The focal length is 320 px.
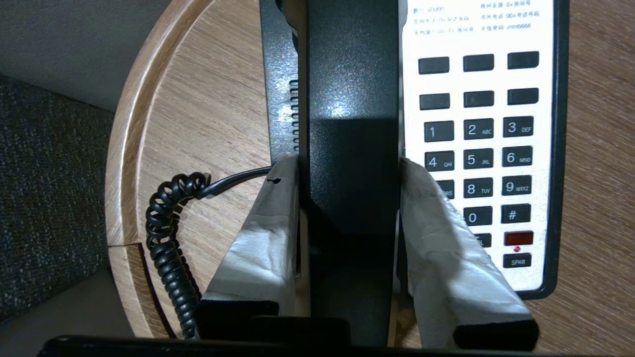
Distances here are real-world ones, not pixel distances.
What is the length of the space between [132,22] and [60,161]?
0.202m

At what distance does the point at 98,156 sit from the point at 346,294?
52.2cm

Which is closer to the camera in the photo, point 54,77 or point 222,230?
point 222,230

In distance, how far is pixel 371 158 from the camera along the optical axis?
9.1 centimetres

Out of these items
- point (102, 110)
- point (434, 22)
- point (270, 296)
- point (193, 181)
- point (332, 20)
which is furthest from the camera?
point (102, 110)

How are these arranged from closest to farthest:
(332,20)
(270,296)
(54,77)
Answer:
(270,296) → (332,20) → (54,77)

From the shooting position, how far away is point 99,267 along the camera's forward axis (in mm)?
412

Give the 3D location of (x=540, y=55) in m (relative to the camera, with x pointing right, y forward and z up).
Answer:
(0.111, 0.162, 0.064)

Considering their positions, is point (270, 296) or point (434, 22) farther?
point (434, 22)

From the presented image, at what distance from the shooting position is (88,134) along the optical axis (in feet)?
1.558

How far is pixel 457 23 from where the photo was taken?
16.1cm

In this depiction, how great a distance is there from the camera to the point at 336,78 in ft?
0.292

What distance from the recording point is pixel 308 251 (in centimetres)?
9.5

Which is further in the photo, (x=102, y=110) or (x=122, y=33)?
(x=102, y=110)

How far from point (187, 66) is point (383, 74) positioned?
0.167 metres

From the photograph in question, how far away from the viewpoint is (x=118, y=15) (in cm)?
33.2

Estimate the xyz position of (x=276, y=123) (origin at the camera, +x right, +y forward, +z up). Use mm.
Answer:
(-23, 173, 32)

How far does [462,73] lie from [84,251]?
17.73 inches

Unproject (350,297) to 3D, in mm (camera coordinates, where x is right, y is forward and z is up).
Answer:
(9, 98, -35)

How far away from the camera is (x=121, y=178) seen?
0.208 metres

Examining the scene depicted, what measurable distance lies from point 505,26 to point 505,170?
0.240ft

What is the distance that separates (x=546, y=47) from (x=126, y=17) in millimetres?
385

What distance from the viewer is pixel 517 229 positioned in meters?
0.173
